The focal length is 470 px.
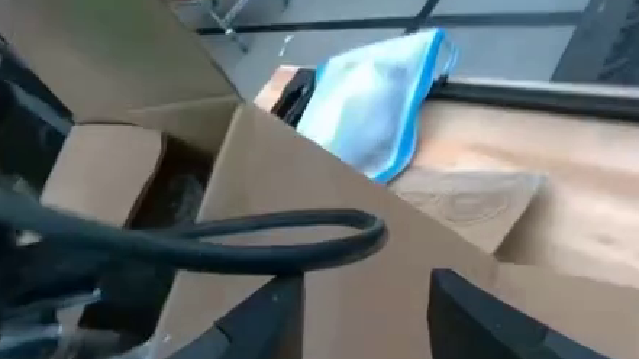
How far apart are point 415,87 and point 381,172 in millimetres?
122

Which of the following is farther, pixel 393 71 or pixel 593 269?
pixel 393 71

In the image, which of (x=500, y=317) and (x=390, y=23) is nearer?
(x=500, y=317)

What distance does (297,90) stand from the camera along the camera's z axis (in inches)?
32.42

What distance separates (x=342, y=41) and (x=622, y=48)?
5.910 feet

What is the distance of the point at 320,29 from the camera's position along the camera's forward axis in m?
2.599

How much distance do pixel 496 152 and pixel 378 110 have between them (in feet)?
0.562

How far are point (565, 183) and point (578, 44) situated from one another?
39.3cm

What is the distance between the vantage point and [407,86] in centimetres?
62.2

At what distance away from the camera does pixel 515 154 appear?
0.508 m

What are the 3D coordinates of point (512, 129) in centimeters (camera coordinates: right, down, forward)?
(21.7, -5.6, 53.1)

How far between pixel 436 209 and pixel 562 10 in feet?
4.816

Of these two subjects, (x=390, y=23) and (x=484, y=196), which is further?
(x=390, y=23)

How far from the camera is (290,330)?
8.1 cm

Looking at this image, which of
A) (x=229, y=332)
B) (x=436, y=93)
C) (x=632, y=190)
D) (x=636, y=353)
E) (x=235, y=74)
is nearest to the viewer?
(x=229, y=332)

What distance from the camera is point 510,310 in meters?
0.080

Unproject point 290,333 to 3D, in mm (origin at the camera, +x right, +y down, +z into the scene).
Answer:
(-5, 27, 81)

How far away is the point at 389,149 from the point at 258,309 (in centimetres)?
53.4

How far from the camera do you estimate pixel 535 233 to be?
0.441m

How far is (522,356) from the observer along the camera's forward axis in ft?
0.209

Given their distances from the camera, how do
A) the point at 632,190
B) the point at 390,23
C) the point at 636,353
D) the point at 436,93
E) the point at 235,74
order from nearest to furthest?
1. the point at 636,353
2. the point at 632,190
3. the point at 436,93
4. the point at 390,23
5. the point at 235,74

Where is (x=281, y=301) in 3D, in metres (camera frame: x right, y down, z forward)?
(-0.007, 0.022, 0.083)

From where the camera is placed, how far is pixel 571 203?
0.438 meters
